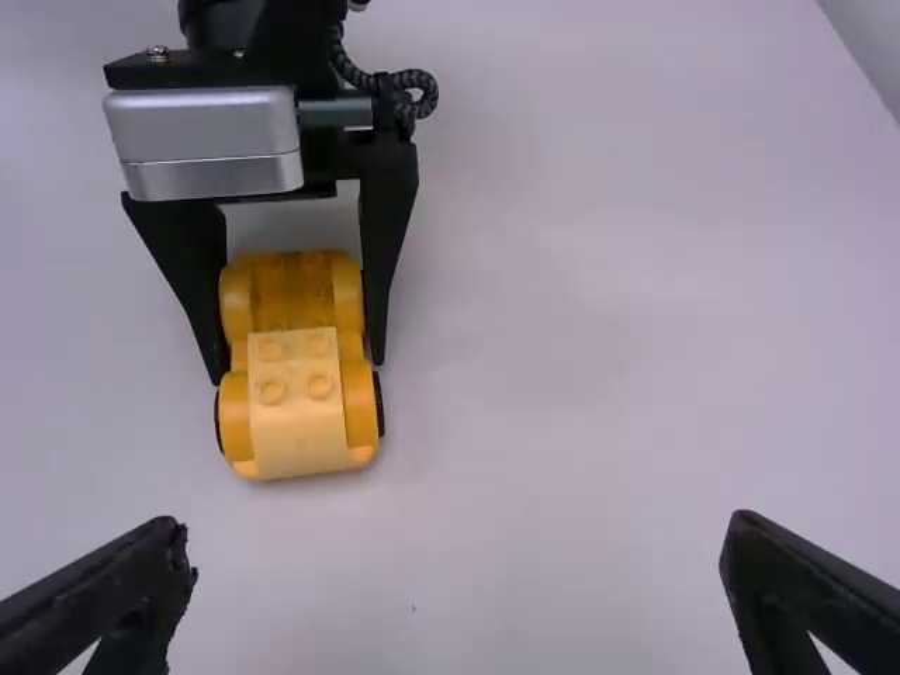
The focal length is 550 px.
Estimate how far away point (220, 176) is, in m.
0.15
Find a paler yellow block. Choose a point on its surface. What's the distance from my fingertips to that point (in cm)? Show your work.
Where the fingertips would meet: pixel (455, 546), depth: about 9.5 cm
Paler yellow block: pixel (298, 401), depth: about 19.1 cm
Forward = object depth - fingertip depth = 19.1 - 9.5 = 9.6 cm
Right of the fingertips: about -5.3 cm
Down from the fingertips: about -1.5 cm
Straight-line distance = sqrt(forward^2 + right^2 + down^2) = sqrt(9.6^2 + (-5.3)^2 + (-1.5)^2) = 11.1 cm
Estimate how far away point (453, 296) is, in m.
0.27
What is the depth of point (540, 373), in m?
0.25
